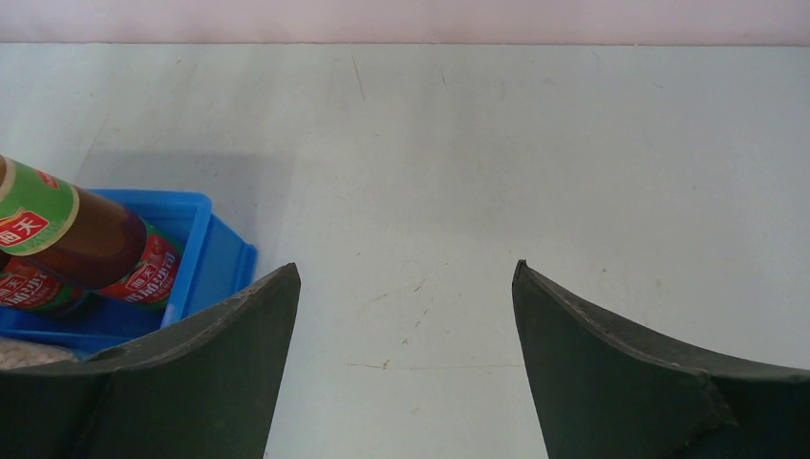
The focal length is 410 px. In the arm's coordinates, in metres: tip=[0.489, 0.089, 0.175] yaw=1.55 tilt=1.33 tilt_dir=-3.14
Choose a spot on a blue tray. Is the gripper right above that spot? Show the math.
Blue tray: pixel (218, 263)
Spot straight below the gripper: (425, 349)
Error right in the image ≈ -0.136 m
Error up in the image ≈ 0.049 m
Image right, in the arm's axes = (cos(yaw), sin(yaw)) = (cos(1.55), sin(1.55)) = (0.021, 1.000)
Image up, in the arm's axes = (-sin(yaw), cos(yaw)) = (-1.000, 0.021)
Move = error right × image right + error up × image up = -0.136 × (0.021, 1.000) + 0.049 × (-1.000, 0.021) = (-0.052, -0.135) m
Target = tip + move = (0.489, 0.089) + (-0.052, -0.135) = (0.437, -0.046) m
Length of the move = √((-0.052)² + (-0.135)²) = 0.145 m
Lined up (within 0.02 m)? 0.145 ≥ 0.02, so no
